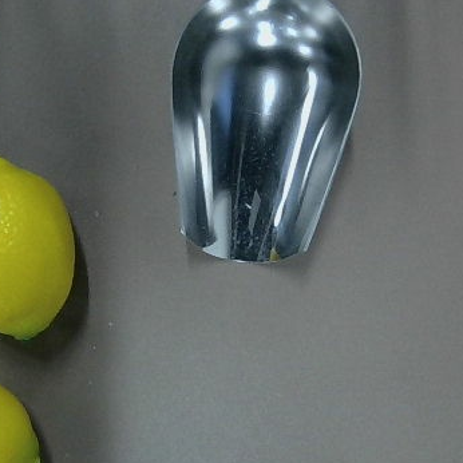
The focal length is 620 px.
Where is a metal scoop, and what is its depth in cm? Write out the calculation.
Location: (268, 72)
Endpoints: (173, 87), (359, 87)
Span in the image = 359 - 173 = 186 px
Actual span: about 9.7 cm
Depth = focal length * actual span / span in the image = 620 * 9.7 / 186 = 32.3 cm
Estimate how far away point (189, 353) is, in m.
0.363
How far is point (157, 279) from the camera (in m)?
0.361
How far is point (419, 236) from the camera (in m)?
0.364
